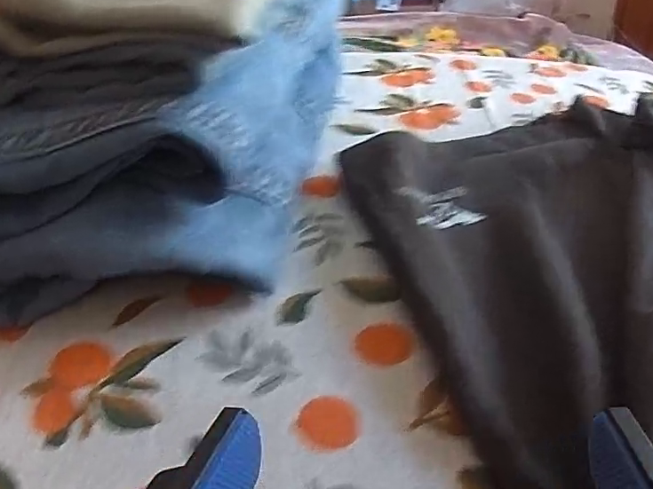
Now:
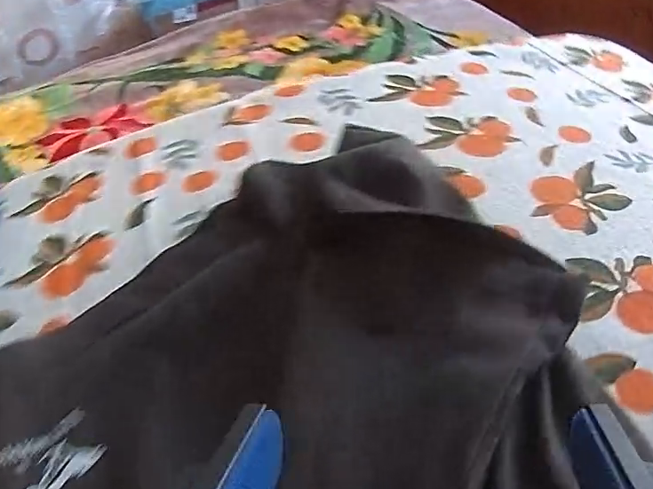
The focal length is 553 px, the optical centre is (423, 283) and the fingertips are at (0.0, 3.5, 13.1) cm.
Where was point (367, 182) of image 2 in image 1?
out of view
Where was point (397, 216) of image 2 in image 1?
out of view
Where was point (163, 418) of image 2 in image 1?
[539, 210]
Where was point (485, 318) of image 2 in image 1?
out of view
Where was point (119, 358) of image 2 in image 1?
[492, 169]
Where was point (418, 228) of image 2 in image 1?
out of view
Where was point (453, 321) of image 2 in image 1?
out of view
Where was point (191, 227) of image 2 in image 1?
[526, 120]
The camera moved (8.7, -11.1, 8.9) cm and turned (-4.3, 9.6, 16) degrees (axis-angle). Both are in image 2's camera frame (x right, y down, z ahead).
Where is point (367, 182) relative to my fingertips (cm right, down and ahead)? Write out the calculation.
Match in image 1: out of view, so can't triangulate
Depth by eye: about 22.9 cm
Right of the camera = (x - centre x) * depth / focal length = (367 - 423) * 22.9 / 553 = -2.3 cm
Down from the camera = (y - centre y) * depth / focal length = (182 - 283) * 22.9 / 553 = -4.2 cm
Offset = (right, down, depth) - fingertips = (-2.3, -4.2, 22.9) - (0.0, 3.5, 13.1) = (-2.3, -7.7, 9.8) cm
Would closing now pinch that exact spot? no
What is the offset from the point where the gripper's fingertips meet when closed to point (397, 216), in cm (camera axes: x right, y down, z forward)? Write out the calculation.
Match in image 1: out of view, so can't triangulate
Depth by eye: about 20.7 cm
Right of the camera = (x - centre x) * depth / focal length = (397 - 423) * 20.7 / 553 = -1.0 cm
Down from the camera = (y - centre y) * depth / focal length = (216 - 283) * 20.7 / 553 = -2.5 cm
Offset = (right, down, depth) - fingertips = (-1.0, -2.5, 20.7) - (0.0, 3.5, 13.1) = (-1.0, -6.0, 7.6) cm
Would closing now pinch that exact spot? no
